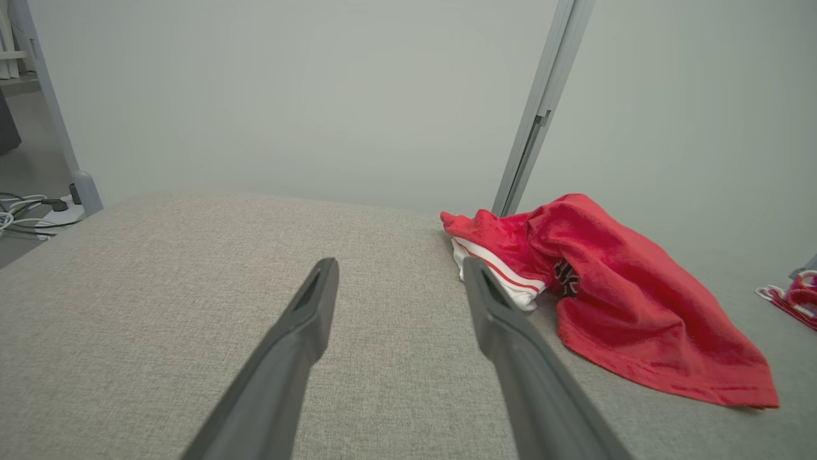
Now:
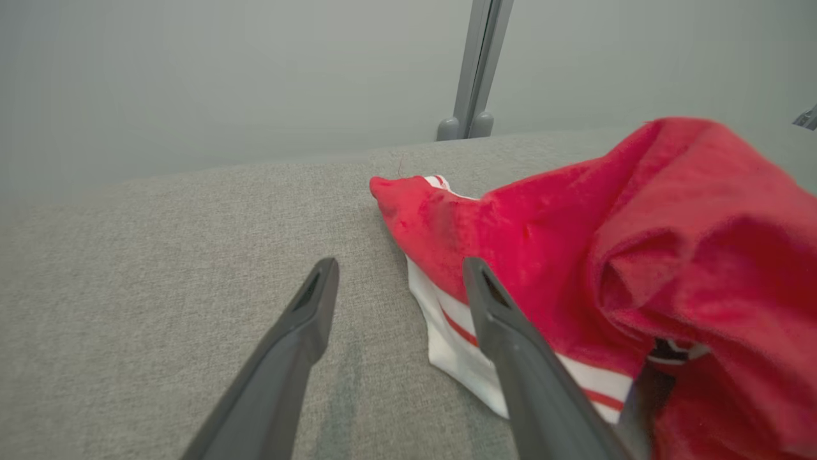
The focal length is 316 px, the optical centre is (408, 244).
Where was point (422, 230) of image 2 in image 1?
[465, 228]
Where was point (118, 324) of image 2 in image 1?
[319, 241]
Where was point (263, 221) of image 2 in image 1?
[383, 223]
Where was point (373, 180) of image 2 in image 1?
[442, 213]
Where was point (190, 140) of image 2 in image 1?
[314, 194]
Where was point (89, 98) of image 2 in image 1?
[268, 156]
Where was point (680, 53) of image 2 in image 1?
[673, 202]
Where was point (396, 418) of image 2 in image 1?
[441, 292]
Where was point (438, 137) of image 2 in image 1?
hidden
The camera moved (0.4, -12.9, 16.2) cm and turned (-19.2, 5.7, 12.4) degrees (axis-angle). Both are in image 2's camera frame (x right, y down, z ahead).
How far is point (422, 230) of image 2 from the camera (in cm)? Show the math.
Same point in image 1: (465, 228)
Lens distortion: small
Corrected for the turn = (465, 228) rotated by (19.2, -5.7, -12.4) degrees = (419, 108)
Disparity in y = 108 − 230 = -122 px
Pixels from centre = 108 − 244 = -136 px
Depth = (focal length × move down − pixels from centre × move ahead) / disparity = (316 × (-12.9) − (-136) × 16.2) / (-122) = (-4076.4 − (-2203.2)) / (-122) = -1873.2 / (-122) = 15.4 cm
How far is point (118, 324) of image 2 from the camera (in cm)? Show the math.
Same point in image 1: (319, 241)
Lens distortion: too large to triangulate
Depth ≈ 15.1 cm
